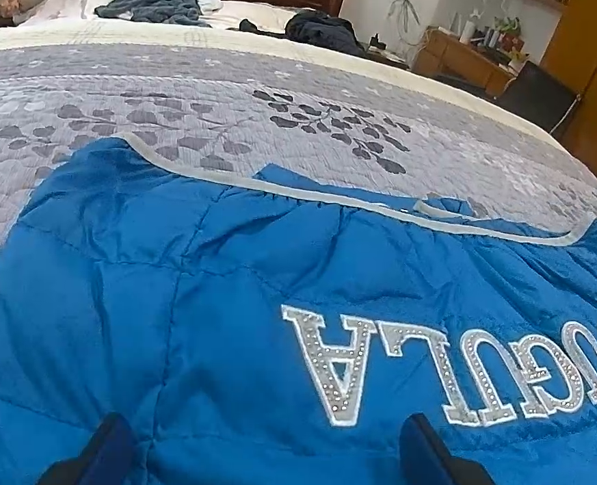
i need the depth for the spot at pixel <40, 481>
6.7 centimetres.
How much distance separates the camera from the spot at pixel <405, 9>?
The camera is 273.6 centimetres from the spot at pixel <405, 9>.
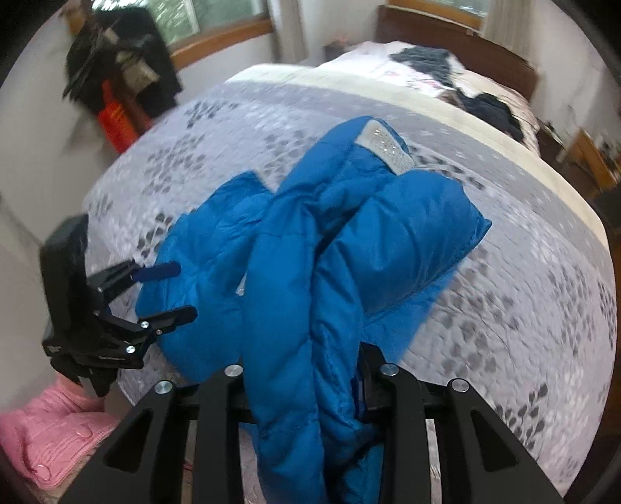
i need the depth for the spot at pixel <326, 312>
8.7 centimetres.
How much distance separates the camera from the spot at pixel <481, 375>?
The camera is 22.4 centimetres from the spot at pixel <481, 375>.
